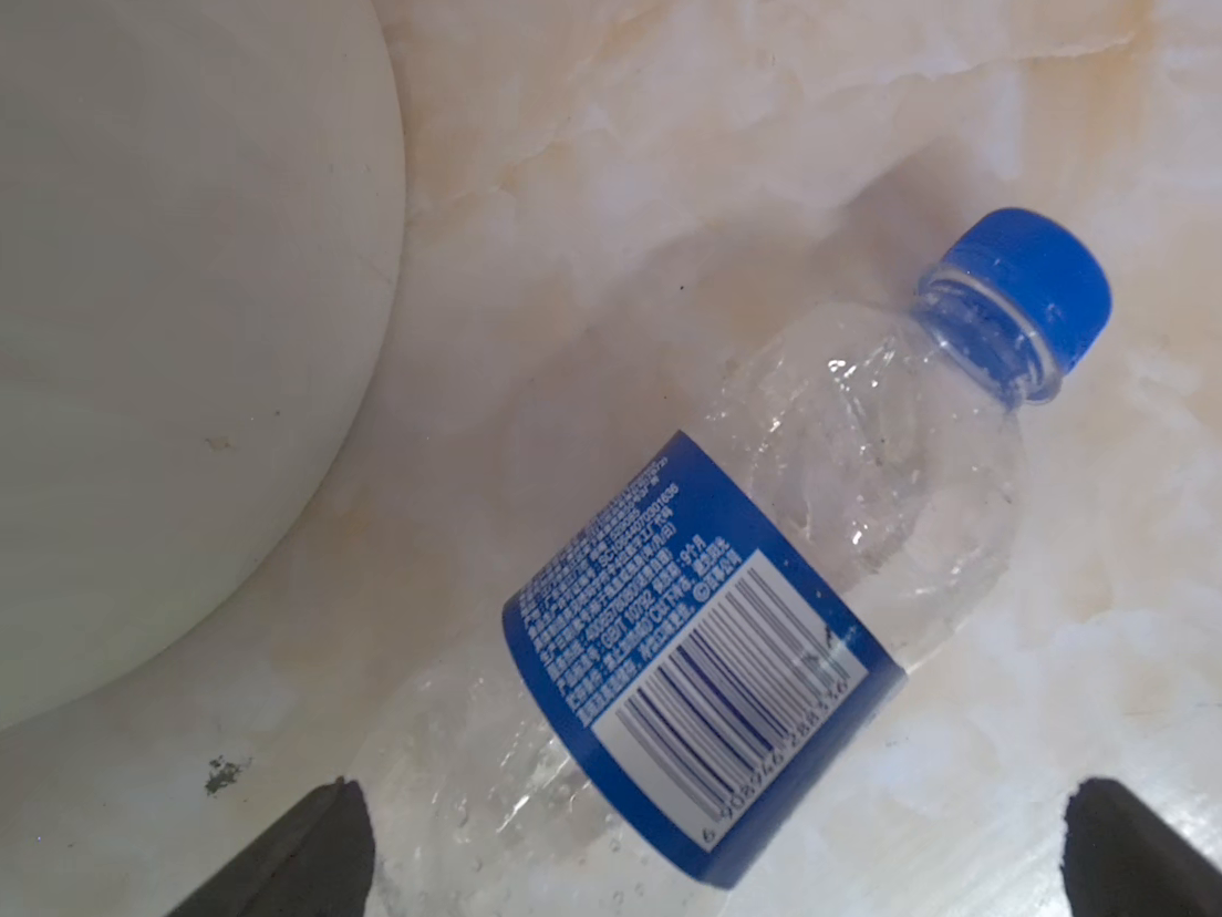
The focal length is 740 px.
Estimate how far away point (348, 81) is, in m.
0.142
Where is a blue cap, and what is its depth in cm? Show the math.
Position in the image: (1017, 279)
Endpoints: (957, 242), (1082, 355)
Span in pixels = √((1082 - 957)² + (355 - 242)²) = 169 px
Physical span ≈ 2.9 cm
Depth = focal length · physical span / span in pixels = 740 · 2.9 / 169 = 12.7 cm
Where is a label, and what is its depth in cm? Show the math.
Position in the image: (707, 676)
Endpoints: (572, 541), (812, 783)
Span in pixels = √((812 - 572)² + (783 - 541)²) = 341 px
Physical span ≈ 5.0 cm
Depth = focal length · physical span / span in pixels = 740 · 5.0 / 341 = 10.9 cm
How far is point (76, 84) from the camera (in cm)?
8.1
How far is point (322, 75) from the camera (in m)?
0.132
